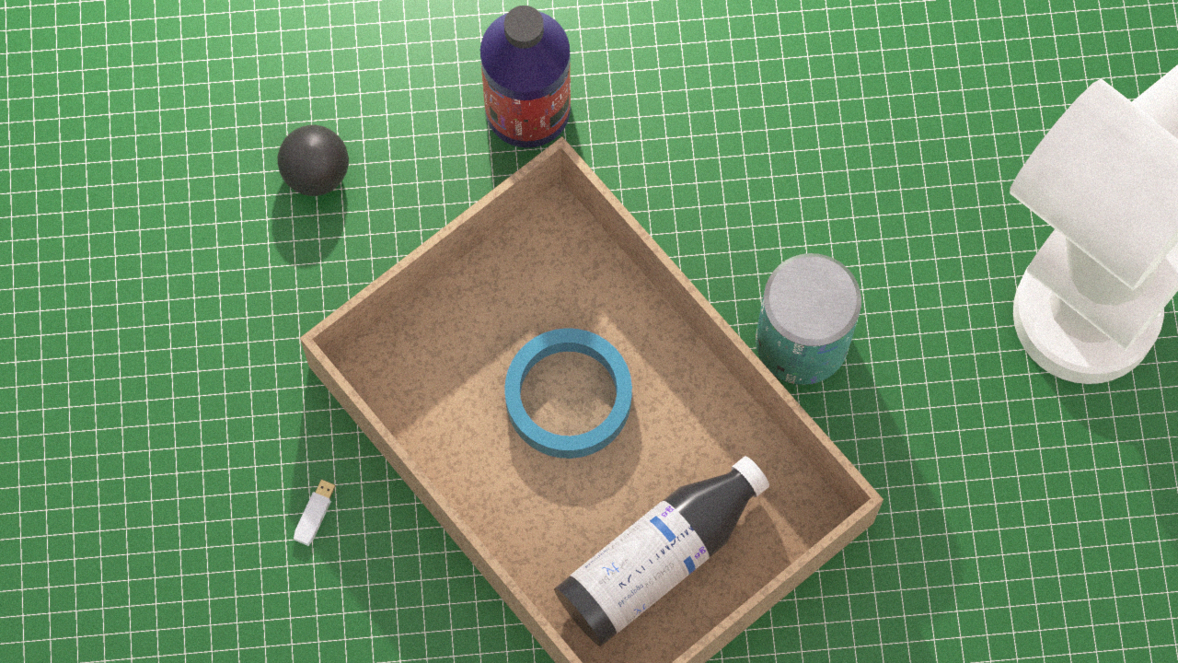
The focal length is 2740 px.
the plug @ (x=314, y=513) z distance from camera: 2.12 m
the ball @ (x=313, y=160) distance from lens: 2.16 m
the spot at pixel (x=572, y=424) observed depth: 2.15 m
